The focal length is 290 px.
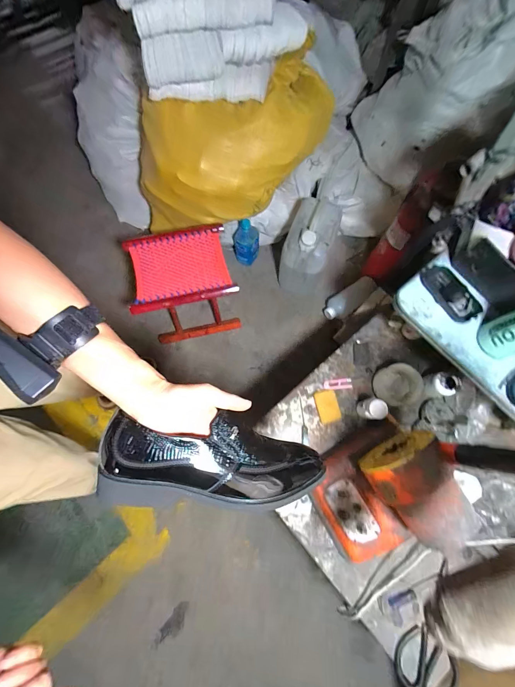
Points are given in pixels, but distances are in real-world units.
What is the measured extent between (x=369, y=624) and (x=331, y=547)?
13.8 centimetres

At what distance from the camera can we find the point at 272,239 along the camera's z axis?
114.0 centimetres

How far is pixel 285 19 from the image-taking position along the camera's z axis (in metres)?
0.589

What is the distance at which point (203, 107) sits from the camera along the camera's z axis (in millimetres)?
739

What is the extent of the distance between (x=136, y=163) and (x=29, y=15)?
4.506 ft

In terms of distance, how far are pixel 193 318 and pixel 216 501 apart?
3.043 feet

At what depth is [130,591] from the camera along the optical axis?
0.874 m

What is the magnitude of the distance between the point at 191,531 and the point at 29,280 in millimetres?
950

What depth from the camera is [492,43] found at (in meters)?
0.752

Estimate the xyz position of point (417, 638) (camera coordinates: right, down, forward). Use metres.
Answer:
(0.306, 0.565, 0.550)

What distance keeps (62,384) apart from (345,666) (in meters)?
1.138

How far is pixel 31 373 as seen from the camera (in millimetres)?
257

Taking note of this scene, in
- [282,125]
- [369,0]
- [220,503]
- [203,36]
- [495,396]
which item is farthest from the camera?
[369,0]

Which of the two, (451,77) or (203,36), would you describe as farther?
(451,77)

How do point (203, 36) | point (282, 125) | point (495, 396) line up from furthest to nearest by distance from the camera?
point (282, 125), point (203, 36), point (495, 396)

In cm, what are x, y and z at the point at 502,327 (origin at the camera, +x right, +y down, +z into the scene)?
(40.3, -2.6, 47.3)

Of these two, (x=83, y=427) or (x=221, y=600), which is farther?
(x=83, y=427)

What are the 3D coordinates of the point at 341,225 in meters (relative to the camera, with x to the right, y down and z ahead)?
(0.335, -0.467, 1.139)

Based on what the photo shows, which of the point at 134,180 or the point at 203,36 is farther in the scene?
the point at 134,180

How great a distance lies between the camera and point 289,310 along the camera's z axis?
1127mm

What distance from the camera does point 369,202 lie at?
3.535 ft

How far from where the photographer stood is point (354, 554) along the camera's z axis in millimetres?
538

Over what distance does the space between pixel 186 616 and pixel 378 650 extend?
59.5 cm
